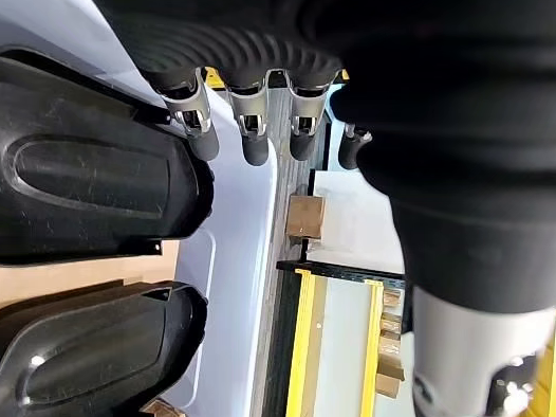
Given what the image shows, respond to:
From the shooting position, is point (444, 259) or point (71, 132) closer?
point (444, 259)

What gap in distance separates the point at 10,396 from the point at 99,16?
28.6 cm

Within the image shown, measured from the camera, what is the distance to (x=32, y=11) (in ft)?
0.722

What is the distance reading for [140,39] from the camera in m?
0.090

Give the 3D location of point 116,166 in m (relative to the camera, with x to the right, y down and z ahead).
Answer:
(-0.153, -0.039, 0.314)

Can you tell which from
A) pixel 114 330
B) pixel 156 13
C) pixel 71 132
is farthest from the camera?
pixel 114 330

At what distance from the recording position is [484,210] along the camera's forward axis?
5.7cm

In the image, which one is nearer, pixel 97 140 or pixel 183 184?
pixel 97 140

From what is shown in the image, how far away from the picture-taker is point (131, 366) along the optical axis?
0.347m

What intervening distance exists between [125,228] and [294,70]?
11.02 inches

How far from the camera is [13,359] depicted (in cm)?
23.7

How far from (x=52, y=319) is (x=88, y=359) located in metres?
0.080

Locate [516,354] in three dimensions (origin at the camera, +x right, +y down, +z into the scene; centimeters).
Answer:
(4.7, 2.9, 6.5)

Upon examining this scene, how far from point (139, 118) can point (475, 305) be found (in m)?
0.336

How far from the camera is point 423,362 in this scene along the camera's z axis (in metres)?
0.077

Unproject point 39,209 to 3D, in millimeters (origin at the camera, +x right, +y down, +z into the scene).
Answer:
(-183, 1, 252)

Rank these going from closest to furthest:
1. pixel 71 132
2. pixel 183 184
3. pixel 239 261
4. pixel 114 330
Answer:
pixel 71 132 < pixel 114 330 < pixel 183 184 < pixel 239 261

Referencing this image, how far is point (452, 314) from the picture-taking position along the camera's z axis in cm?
6.8

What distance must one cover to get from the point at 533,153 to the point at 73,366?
0.356m

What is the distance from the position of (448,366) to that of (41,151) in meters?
0.292

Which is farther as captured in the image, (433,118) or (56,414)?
(56,414)

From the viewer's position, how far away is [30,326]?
0.742 feet

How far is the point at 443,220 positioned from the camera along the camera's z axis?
0.062 meters
